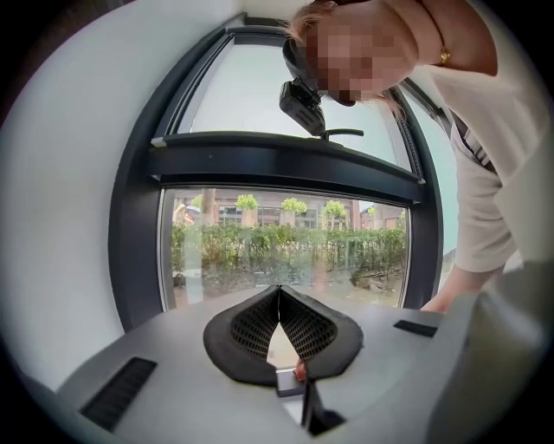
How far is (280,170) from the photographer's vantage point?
255 mm

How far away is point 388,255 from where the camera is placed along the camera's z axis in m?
0.407

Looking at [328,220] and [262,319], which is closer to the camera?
[262,319]

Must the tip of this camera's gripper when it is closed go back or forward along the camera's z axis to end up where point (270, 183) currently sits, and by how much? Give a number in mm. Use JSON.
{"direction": "forward", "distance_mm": 195}

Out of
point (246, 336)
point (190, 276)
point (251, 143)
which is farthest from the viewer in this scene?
point (190, 276)

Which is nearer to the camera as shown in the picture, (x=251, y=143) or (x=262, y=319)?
(x=262, y=319)

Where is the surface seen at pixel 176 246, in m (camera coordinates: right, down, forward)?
(-0.274, 0.069, 0.298)

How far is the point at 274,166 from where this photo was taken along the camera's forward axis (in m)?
0.254

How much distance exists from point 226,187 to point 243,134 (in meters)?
0.134

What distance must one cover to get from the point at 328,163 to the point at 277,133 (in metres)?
0.173

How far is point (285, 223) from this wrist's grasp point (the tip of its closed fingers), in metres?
0.250

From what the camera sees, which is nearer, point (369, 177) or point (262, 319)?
point (262, 319)

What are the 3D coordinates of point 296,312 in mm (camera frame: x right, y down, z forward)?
(13, 65, 81)

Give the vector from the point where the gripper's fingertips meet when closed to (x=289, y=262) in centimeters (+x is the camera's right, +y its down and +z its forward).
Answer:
(2.5, 6.3, 24.8)

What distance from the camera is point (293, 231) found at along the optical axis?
14.13 inches

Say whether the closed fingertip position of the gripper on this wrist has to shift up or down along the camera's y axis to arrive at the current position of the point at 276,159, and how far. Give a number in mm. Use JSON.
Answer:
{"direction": "up", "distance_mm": 179}

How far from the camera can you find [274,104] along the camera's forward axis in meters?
0.337

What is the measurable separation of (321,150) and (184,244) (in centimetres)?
41.4

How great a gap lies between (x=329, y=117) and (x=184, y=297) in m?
0.726

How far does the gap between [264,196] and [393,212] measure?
19.51 inches

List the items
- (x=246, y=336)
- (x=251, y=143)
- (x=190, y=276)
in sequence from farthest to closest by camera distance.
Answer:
(x=190, y=276) > (x=251, y=143) > (x=246, y=336)

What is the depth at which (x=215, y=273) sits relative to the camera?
1.055ft

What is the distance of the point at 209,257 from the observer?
1.050ft

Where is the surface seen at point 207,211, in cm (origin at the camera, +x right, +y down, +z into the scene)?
(-18.6, -2.6, 32.2)

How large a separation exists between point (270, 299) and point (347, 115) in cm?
60.5

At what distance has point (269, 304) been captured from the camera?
3.54 inches

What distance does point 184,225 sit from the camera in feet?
1.010
